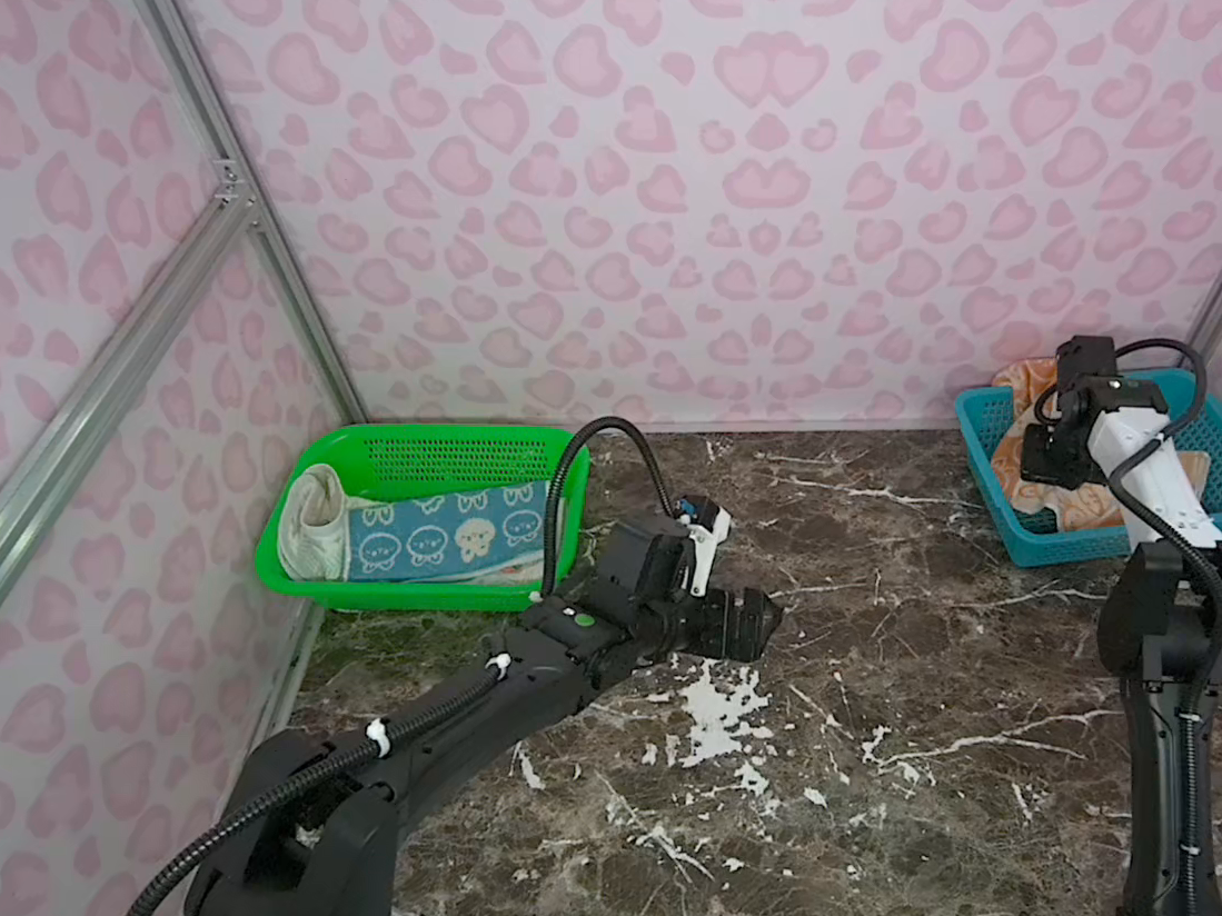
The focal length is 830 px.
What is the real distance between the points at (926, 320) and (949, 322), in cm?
3.1
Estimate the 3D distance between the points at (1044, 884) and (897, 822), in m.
0.15
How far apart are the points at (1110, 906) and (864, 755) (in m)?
0.27
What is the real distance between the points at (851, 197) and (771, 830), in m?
0.73
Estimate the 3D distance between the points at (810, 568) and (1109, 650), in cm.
41.1
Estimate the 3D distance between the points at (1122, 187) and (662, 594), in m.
0.75
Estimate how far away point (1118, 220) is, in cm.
101.8
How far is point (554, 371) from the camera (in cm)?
118.9
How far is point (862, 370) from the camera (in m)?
1.20
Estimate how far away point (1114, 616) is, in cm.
72.3
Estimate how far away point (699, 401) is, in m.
1.23
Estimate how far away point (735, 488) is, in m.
1.16
